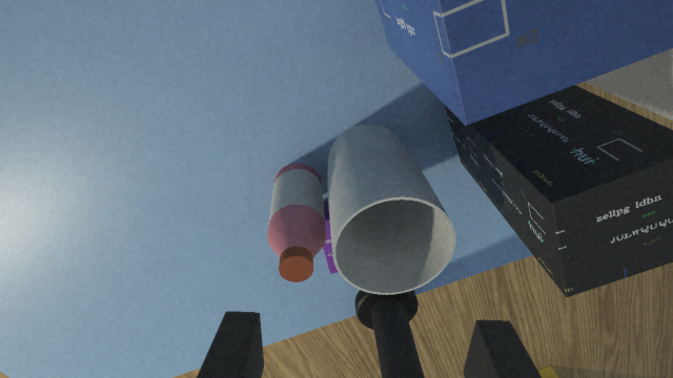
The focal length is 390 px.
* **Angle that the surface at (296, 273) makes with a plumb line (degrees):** 90°
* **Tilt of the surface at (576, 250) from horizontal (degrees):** 0°
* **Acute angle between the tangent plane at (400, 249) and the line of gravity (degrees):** 1°
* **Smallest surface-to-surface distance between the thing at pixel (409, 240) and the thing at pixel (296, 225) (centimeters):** 0.8cm
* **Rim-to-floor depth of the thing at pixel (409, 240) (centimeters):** 16.0cm
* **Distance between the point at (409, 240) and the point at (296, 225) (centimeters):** 11.4cm
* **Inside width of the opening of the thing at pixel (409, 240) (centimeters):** 9.5cm
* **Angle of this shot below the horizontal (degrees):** 59°
